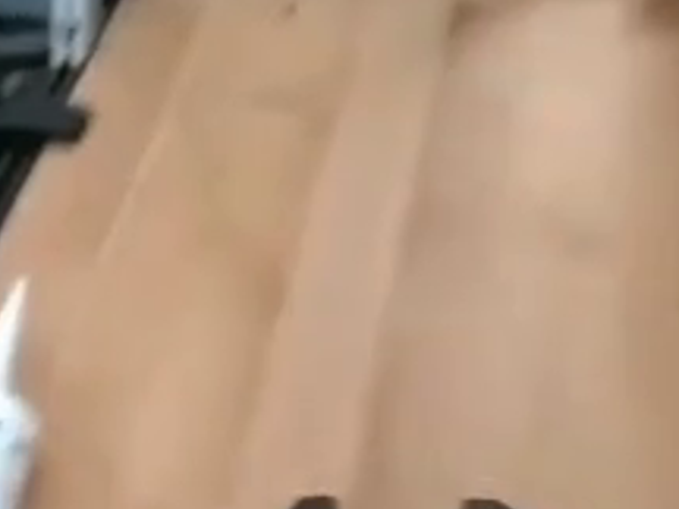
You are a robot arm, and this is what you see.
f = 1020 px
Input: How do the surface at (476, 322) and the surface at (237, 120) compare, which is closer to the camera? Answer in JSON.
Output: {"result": "surface at (476, 322)"}
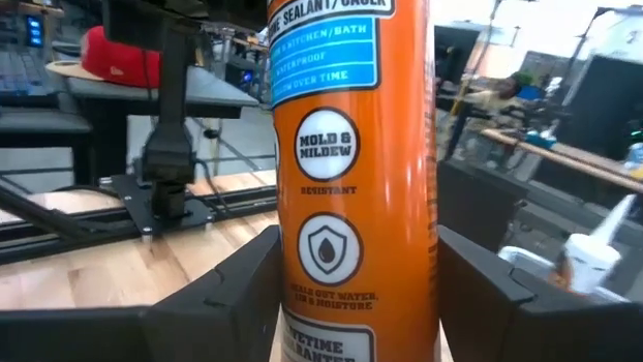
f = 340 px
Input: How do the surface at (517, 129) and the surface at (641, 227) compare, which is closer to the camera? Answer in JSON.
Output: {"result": "surface at (641, 227)"}
